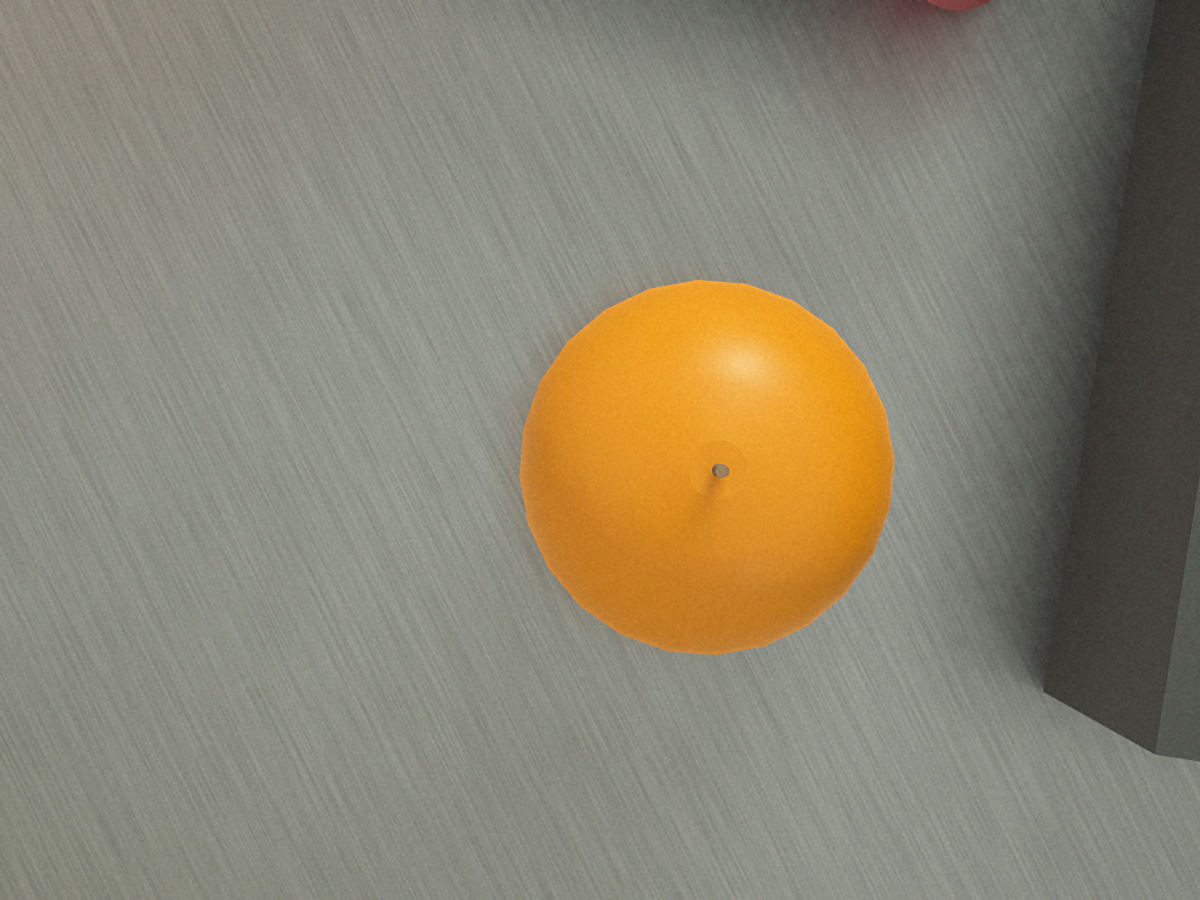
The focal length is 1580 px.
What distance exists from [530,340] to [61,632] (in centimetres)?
13.1

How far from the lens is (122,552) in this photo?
14.69 inches

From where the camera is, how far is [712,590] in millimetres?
306

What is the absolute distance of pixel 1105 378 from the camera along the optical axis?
0.364 meters

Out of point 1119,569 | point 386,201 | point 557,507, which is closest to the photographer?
point 557,507

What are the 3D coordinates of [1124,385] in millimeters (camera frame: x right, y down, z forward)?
(116, -14, 350)

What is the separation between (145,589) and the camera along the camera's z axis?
0.373m

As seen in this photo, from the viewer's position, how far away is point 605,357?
31.2 cm

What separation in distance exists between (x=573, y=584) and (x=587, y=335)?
2.01 inches

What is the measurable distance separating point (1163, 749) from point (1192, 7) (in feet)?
0.532

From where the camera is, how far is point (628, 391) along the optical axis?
12.03 inches

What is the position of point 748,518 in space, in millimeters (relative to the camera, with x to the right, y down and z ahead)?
(28, 13, 301)

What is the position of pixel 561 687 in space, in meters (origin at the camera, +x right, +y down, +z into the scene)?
(-0.009, 0.056, 0.373)

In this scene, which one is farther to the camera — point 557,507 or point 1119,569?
point 1119,569

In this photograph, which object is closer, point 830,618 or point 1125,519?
point 1125,519

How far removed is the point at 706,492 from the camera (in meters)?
0.300

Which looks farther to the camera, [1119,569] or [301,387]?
[301,387]

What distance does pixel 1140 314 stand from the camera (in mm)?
347

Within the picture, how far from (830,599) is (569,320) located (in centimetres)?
9.7

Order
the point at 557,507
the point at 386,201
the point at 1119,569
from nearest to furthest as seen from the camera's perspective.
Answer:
the point at 557,507, the point at 1119,569, the point at 386,201

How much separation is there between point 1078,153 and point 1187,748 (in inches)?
5.78

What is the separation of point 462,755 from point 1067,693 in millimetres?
140

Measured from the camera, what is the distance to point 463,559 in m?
0.373
